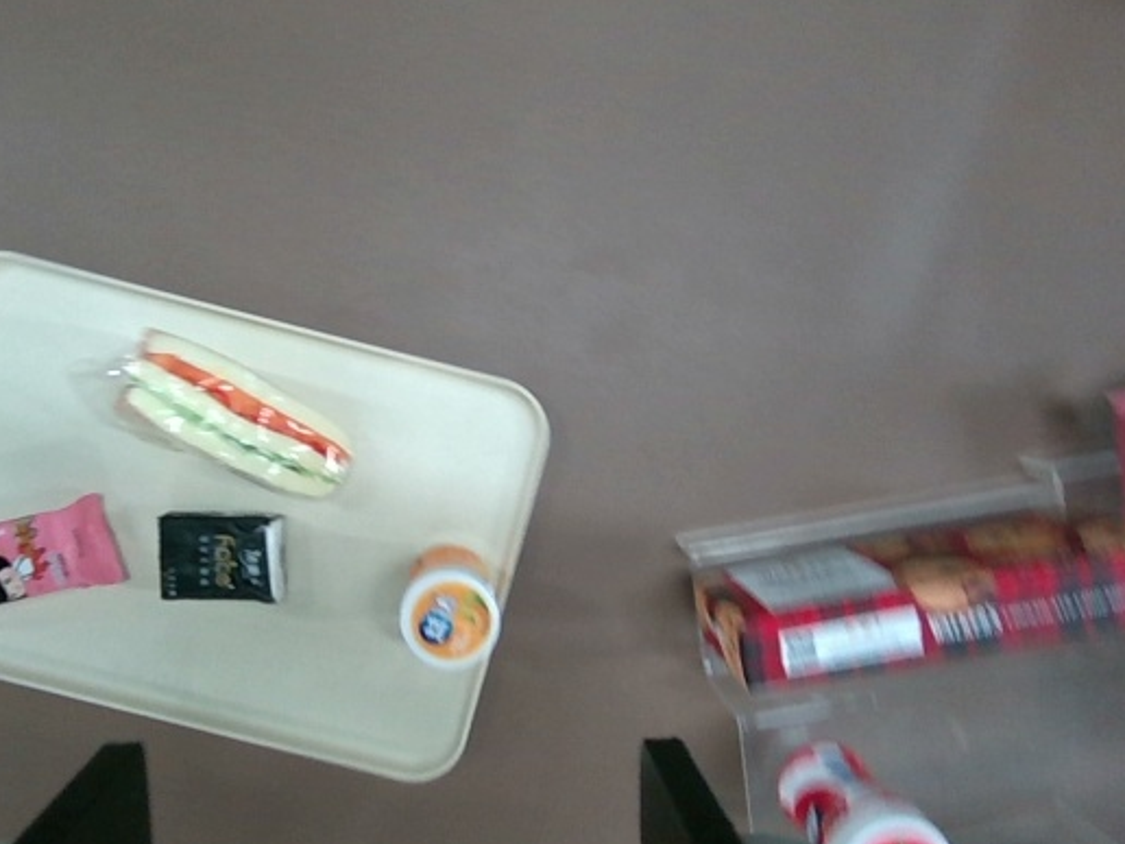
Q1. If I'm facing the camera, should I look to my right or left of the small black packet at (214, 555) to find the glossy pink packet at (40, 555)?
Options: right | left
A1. right

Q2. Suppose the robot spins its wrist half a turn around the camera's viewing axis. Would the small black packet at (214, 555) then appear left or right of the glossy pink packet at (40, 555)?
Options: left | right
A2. left

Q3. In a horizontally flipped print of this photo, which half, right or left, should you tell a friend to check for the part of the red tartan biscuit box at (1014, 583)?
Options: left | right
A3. left

